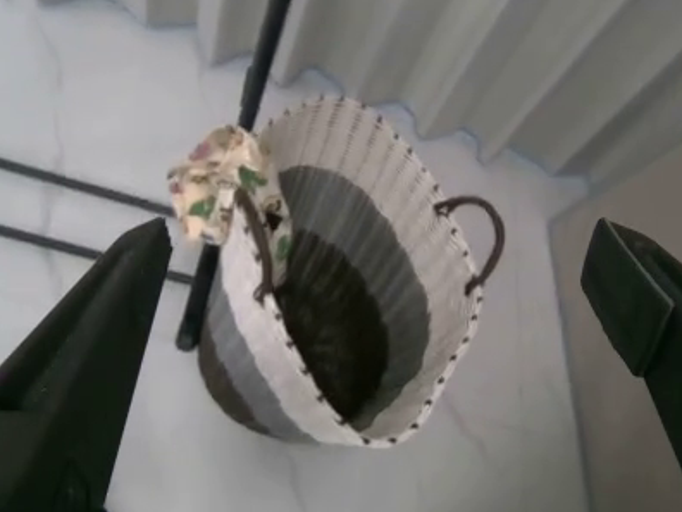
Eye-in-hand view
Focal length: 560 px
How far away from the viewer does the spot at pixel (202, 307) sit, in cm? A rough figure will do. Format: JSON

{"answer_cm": 106}

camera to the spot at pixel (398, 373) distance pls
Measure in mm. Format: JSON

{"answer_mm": 890}

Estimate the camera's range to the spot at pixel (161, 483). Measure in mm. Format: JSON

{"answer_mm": 916}

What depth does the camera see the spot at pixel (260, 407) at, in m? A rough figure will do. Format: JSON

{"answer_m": 0.81}

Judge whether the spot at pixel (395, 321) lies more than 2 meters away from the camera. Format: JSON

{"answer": false}

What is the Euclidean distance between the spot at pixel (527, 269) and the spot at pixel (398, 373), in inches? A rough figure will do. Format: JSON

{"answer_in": 26}

